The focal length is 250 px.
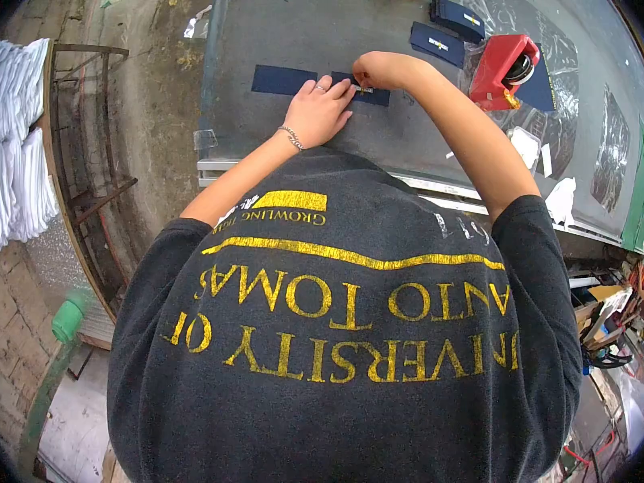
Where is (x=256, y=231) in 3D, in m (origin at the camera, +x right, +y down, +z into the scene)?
(-0.047, -0.007, 0.173)

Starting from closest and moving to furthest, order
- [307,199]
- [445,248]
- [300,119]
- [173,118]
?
[445,248] < [307,199] < [300,119] < [173,118]

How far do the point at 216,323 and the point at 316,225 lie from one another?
0.095 meters

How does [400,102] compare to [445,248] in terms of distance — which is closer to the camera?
[445,248]

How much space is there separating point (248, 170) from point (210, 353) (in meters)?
0.245

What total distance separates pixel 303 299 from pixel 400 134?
39.3cm

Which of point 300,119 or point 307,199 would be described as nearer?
point 307,199

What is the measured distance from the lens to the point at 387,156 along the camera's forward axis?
0.442 meters

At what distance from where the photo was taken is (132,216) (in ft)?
4.067

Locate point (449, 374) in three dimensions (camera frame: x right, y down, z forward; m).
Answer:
(0.080, 0.083, 0.123)

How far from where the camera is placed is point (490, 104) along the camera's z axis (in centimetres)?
34.7

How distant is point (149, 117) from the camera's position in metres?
0.971

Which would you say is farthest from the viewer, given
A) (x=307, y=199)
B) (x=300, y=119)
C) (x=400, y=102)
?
(x=400, y=102)

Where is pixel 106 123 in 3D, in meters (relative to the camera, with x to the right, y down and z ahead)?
(-1.103, -0.602, 0.787)

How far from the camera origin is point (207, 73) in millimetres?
338

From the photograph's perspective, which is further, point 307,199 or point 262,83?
point 262,83

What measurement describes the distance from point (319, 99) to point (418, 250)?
27.8cm

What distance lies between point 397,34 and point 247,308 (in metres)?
0.492

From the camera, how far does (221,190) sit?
0.961 ft

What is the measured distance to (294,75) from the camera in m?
0.361

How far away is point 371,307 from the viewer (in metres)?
0.154

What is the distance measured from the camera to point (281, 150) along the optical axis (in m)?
0.316

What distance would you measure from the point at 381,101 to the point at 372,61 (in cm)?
11.5
